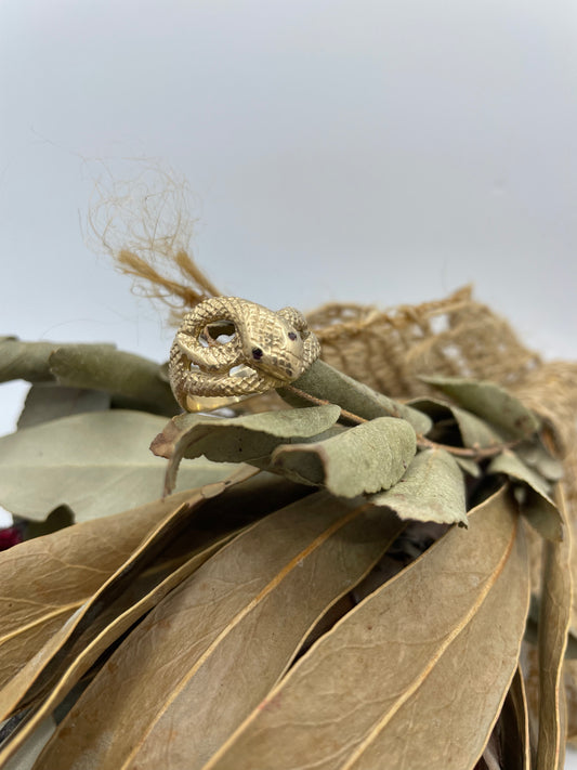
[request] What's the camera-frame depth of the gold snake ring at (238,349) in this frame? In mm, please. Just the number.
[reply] 111
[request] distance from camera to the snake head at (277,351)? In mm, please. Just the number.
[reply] 109
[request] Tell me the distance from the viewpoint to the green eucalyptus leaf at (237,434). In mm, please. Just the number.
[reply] 103
